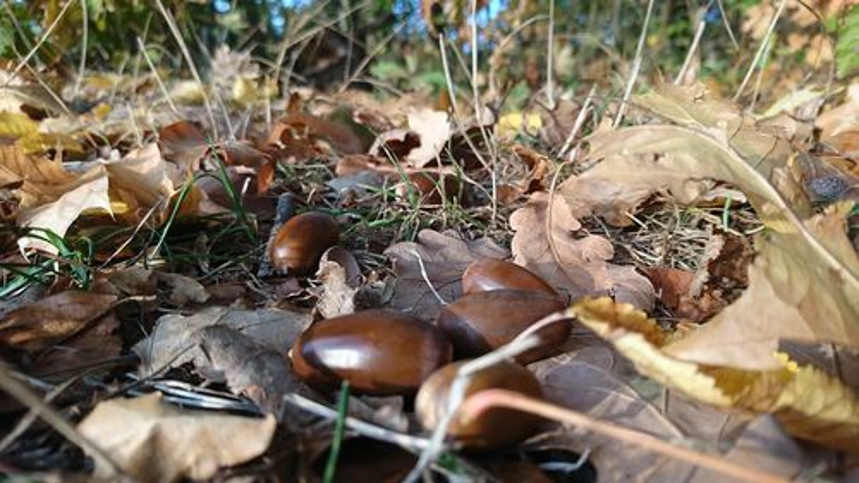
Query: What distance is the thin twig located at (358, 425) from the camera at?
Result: About 6.3 in
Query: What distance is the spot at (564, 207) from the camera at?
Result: About 9.7 in
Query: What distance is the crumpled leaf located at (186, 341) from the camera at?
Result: About 7.7 in
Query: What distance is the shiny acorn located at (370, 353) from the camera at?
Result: About 6.9 in
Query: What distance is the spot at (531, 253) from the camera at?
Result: About 9.3 in
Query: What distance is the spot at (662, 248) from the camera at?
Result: About 9.8 in
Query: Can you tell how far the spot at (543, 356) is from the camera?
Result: About 7.5 in
